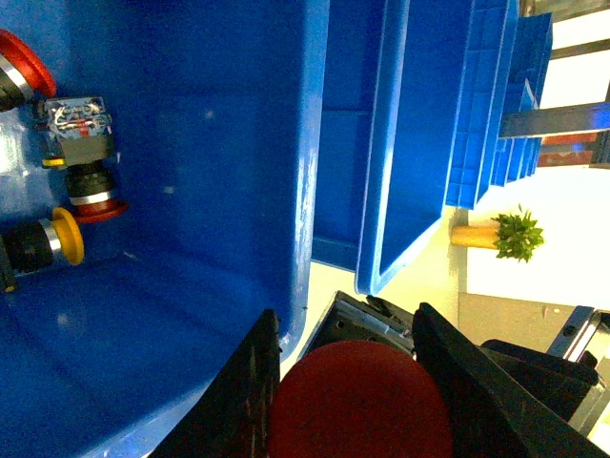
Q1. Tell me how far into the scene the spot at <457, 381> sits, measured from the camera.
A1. 7.0 centimeters

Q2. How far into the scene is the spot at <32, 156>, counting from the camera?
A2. 24.3 centimeters

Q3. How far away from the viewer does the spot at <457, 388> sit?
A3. 6.9 centimeters

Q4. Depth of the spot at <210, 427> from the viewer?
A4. 6.1 centimeters

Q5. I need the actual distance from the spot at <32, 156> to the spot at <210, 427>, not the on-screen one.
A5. 25.5 centimeters

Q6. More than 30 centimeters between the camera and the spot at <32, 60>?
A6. No

